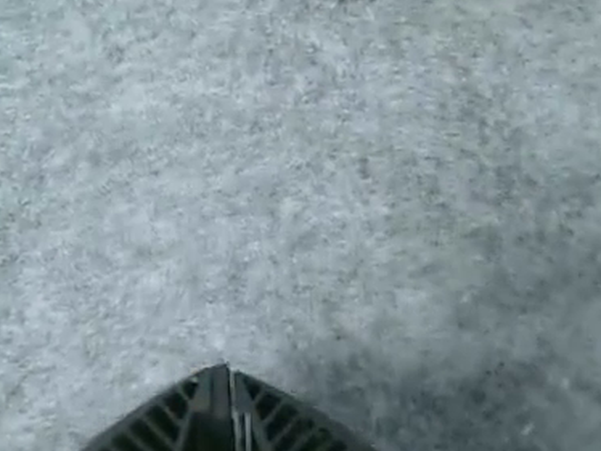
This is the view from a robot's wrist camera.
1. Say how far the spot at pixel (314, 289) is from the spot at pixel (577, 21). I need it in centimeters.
11.2 centimeters.
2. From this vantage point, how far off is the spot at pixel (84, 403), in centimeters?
16.9 centimeters.
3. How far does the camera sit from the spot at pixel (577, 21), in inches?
8.5 inches.
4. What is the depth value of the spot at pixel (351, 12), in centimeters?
22.3 centimeters.
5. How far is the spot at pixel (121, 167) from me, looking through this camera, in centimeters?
20.1 centimeters.
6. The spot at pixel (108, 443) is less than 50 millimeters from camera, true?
No.
